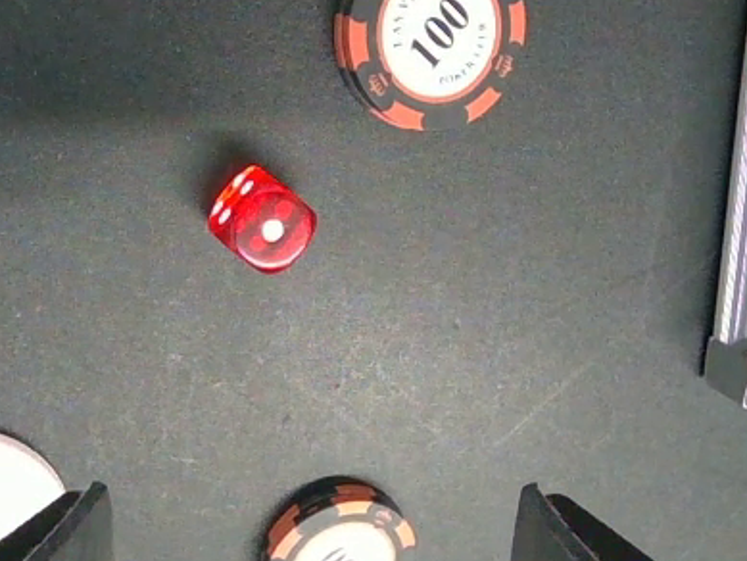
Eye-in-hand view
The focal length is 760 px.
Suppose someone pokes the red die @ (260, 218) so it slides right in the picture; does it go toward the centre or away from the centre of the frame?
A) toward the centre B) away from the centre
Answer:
A) toward the centre
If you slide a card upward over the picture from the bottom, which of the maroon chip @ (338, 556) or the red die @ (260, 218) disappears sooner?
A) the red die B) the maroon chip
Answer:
B) the maroon chip
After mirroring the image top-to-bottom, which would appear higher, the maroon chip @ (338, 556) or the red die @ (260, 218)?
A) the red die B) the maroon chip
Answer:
B) the maroon chip
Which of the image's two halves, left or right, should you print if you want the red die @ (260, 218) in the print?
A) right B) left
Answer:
B) left
